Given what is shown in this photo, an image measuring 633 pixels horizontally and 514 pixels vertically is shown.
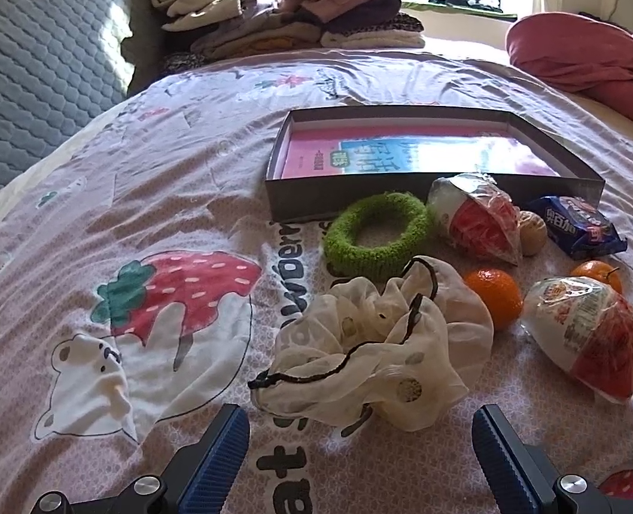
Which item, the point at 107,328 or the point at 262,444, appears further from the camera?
the point at 107,328

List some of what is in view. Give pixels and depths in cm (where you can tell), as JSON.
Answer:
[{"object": "green fuzzy ring", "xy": [376, 234]}, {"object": "cream scrunchie", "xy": [382, 348], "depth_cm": 11.8}, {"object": "blue packet", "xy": [578, 225], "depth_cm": 21.5}, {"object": "grey shallow box", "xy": [304, 200], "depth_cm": 28.1}]

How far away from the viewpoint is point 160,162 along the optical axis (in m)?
0.424

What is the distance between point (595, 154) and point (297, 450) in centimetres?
48.6

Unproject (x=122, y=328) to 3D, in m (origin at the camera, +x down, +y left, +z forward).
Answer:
(0.040, 0.124, 0.209)

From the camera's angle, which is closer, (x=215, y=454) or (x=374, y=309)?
(x=215, y=454)

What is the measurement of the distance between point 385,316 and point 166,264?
6.42 inches

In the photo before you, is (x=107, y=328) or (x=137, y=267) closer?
(x=107, y=328)

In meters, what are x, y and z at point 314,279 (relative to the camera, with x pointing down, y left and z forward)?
(0.013, 0.001, 0.224)

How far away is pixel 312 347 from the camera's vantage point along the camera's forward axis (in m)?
0.146

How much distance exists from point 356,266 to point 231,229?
0.128 metres

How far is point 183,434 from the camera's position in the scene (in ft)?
0.482

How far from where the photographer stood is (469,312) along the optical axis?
149 mm

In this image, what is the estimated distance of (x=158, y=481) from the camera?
0.226ft

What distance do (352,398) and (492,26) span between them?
329.2cm

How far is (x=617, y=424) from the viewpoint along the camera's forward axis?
0.119 meters

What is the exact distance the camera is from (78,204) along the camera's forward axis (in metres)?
0.355

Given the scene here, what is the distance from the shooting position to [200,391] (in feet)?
0.541
